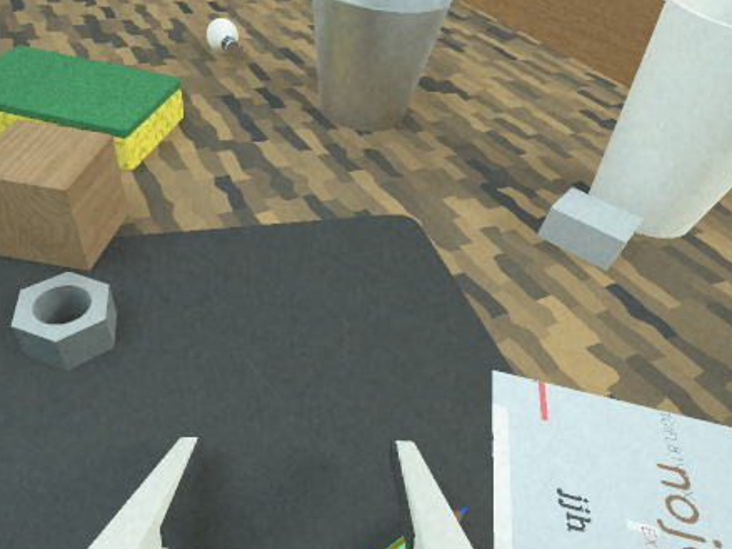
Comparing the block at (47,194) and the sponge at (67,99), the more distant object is the sponge.
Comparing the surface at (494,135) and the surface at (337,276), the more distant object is the surface at (494,135).
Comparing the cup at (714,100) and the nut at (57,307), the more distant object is the cup.
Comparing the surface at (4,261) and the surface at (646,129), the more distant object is the surface at (646,129).
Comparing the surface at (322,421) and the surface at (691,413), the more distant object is the surface at (691,413).
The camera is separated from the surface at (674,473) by 195 mm.
